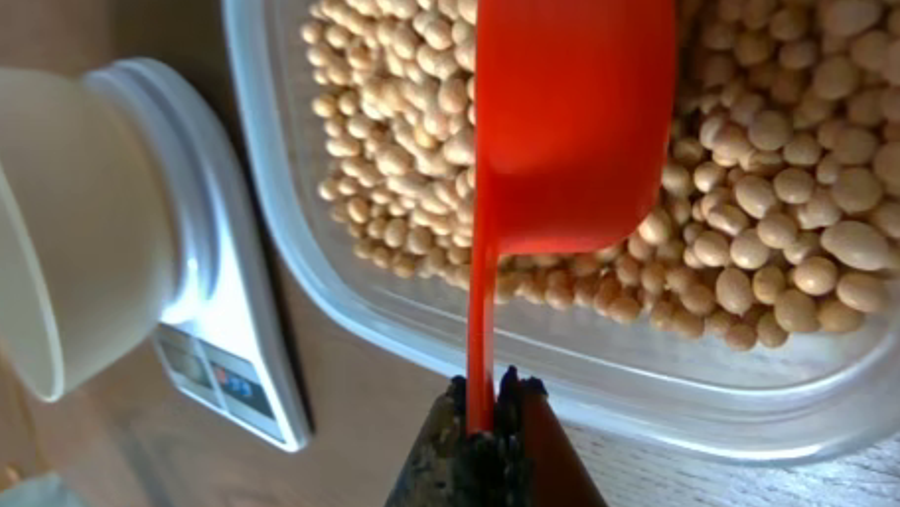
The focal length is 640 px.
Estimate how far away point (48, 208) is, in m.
0.25
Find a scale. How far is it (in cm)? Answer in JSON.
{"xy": [216, 340], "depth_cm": 36.1}
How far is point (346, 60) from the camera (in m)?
0.17
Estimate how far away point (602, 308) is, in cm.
13.4
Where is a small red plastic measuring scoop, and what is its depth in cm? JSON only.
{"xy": [577, 2], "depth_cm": 10.1}
